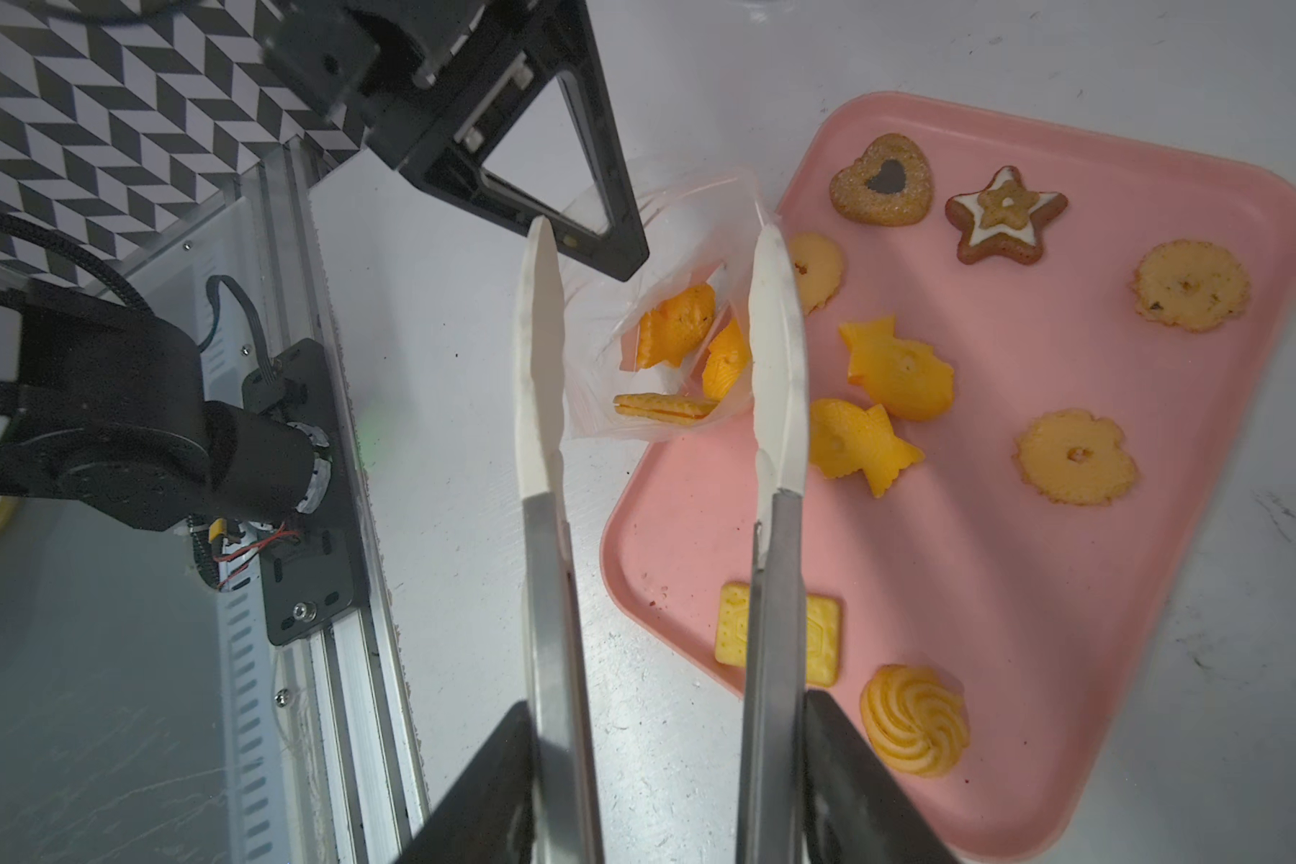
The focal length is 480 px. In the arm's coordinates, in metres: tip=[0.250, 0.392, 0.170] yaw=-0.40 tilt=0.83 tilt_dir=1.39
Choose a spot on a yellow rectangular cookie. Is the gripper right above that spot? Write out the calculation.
Yellow rectangular cookie: at (823, 610)
Spot straight below the gripper: (720, 672)
Error right in the picture ~ 0.048 m
Error up in the picture ~ 0.026 m
Picture right, in the arm's axes = (cos(yaw), sin(yaw)) = (cos(-0.40), sin(-0.40)) = (0.921, -0.389)
Picture up, in the arm's axes = (-sin(yaw), cos(yaw)) = (0.389, 0.921)
Move = error right * picture right + error up * picture up = 0.048 * (0.921, -0.389) + 0.026 * (0.389, 0.921) = (0.054, 0.005) m
New position = tip + move = (0.250, 0.392) + (0.054, 0.005) = (0.304, 0.397) m
Length of the move = sqrt(0.054**2 + 0.005**2) = 0.054 m
Lined up (within 0.02 m)? 0.054 >= 0.02, so no
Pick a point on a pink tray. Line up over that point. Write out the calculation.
Pink tray: at (991, 583)
Spot straight below the gripper: (720, 672)
Error right in the picture ~ 0.118 m
Error up in the picture ~ 0.036 m
Picture right, in the arm's axes = (cos(yaw), sin(yaw)) = (cos(-0.40), sin(-0.40)) = (0.921, -0.389)
Picture up, in the arm's axes = (-sin(yaw), cos(yaw)) = (0.389, 0.921)
Move = error right * picture right + error up * picture up = 0.118 * (0.921, -0.389) + 0.036 * (0.389, 0.921) = (0.123, -0.013) m
New position = tip + move = (0.250, 0.392) + (0.123, -0.013) = (0.373, 0.379) m
Length of the move = sqrt(0.123**2 + (-0.013)**2) = 0.124 m
Already lined up (within 0.02 m)? 0.124 >= 0.02, so no
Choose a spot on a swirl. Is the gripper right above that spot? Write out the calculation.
Swirl: at (909, 709)
Spot straight below the gripper: (720, 672)
Error right in the picture ~ 0.077 m
Error up in the picture ~ -0.011 m
Picture right, in the arm's axes = (cos(yaw), sin(yaw)) = (cos(-0.40), sin(-0.40)) = (0.921, -0.389)
Picture up, in the arm's axes = (-sin(yaw), cos(yaw)) = (0.389, 0.921)
Move = error right * picture right + error up * picture up = 0.077 * (0.921, -0.389) + (-0.011) * (0.389, 0.921) = (0.067, -0.040) m
New position = tip + move = (0.250, 0.392) + (0.067, -0.040) = (0.317, 0.352) m
Length of the move = sqrt(0.067**2 + (-0.040)**2) = 0.078 m
Lined up (within 0.02 m)? 0.078 >= 0.02, so no
